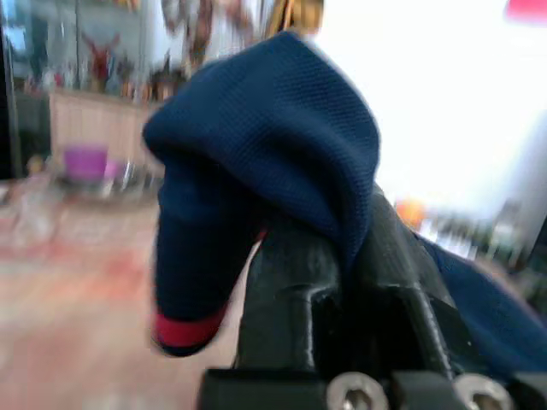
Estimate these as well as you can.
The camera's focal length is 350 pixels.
Looking at this photo, what's the depth of the surface at 513,385? In cm, please. Format: JSON
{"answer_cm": 5.8}
In this image, which is closer: the navy cloth located at 273,136 or the surface at 45,295? Format: JSON
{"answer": "navy cloth located at 273,136"}
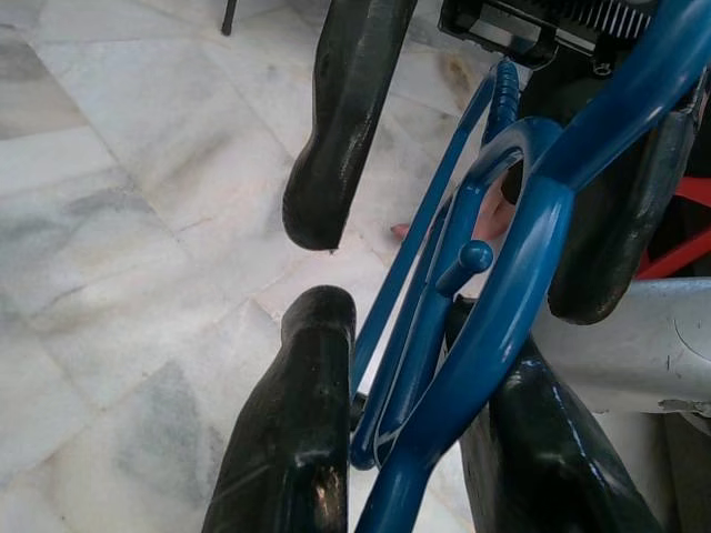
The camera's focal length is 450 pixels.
Looking at this photo, what's the depth of the surface at 589,378? In cm, please. Format: JSON
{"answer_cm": 27.6}
In this image, which is closer: the surface at 518,83 or the blue bars located at 488,333? Format: JSON
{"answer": "blue bars located at 488,333"}
